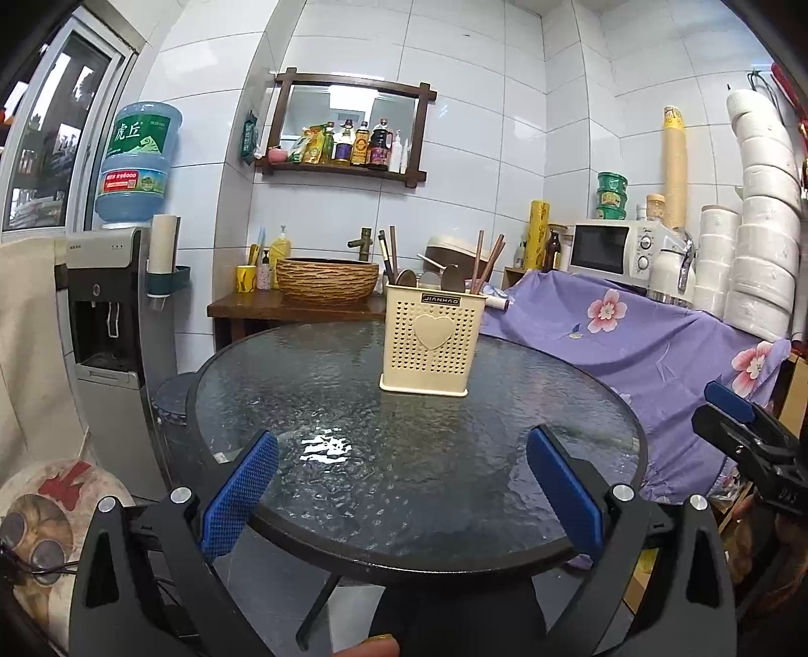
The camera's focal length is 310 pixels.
[request] Estimate the actual length of the woven basin.
A. 0.352 m
B. 0.666 m
[reply] A
[request] Edge to edge, how wide is the woven basin?
A. 0.082 m
B. 0.153 m
C. 0.044 m
[reply] B
[request] What is the distance between the camera and the microwave?
A. 0.985 m
B. 0.537 m
[reply] A
[request] Can you tell how far the purple flowered cloth is from the camera?
A. 0.748 m
B. 0.452 m
[reply] A
[request] which of the woven basin and the cream perforated utensil holder does the camera see from farther away
A. the woven basin
B. the cream perforated utensil holder
[reply] A
